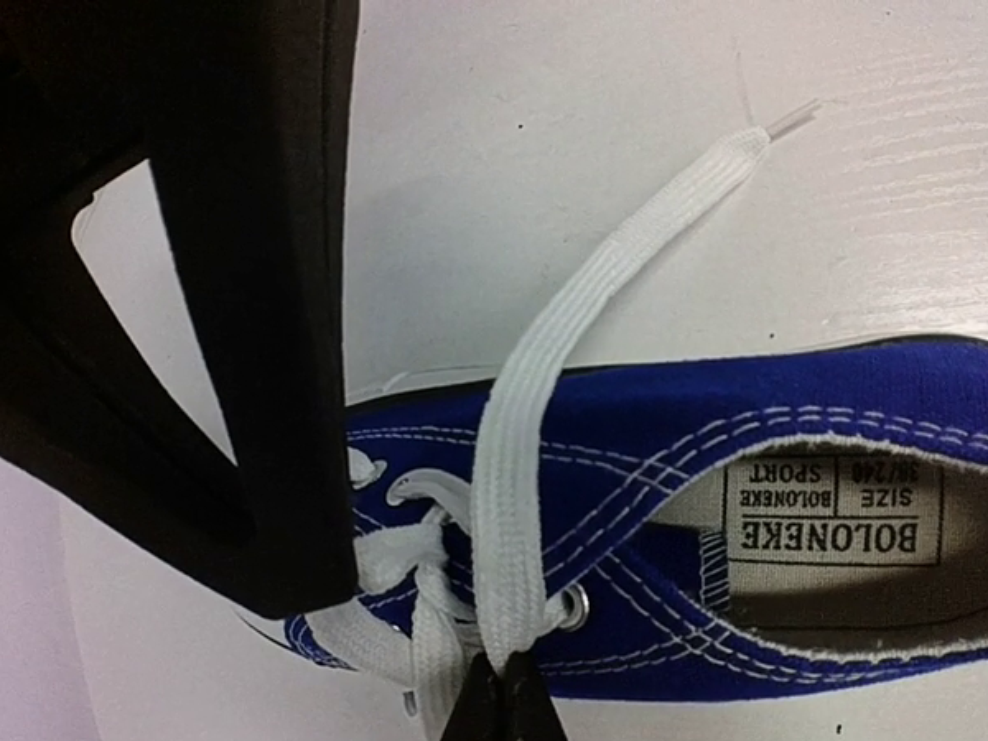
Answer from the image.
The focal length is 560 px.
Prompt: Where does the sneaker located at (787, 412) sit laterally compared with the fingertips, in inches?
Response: right by 1.5 inches

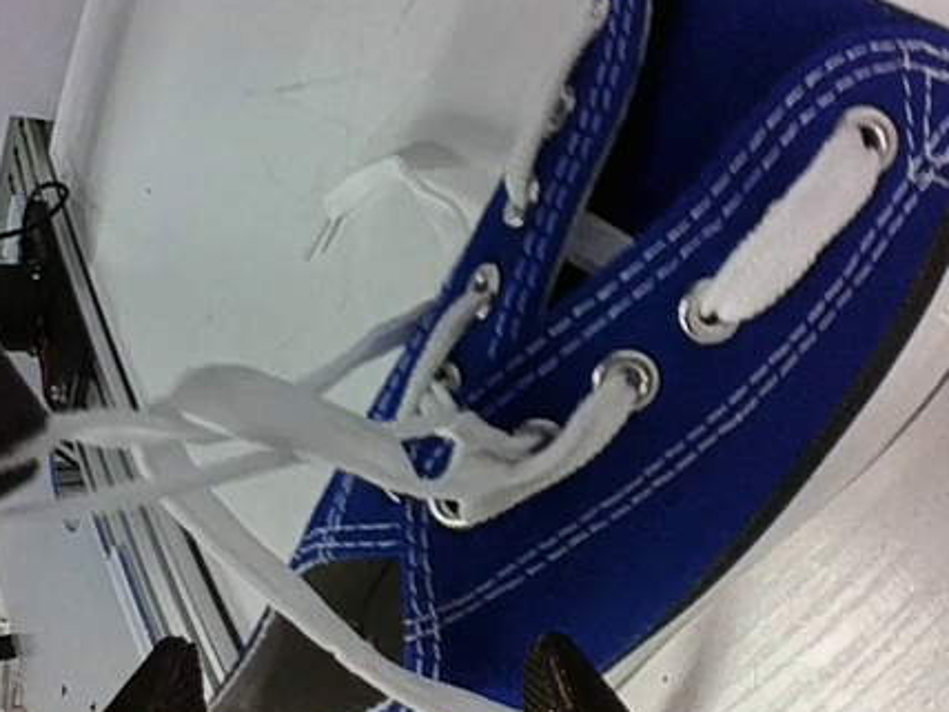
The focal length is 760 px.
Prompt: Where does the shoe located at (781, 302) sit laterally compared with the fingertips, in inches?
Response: right by 2.2 inches

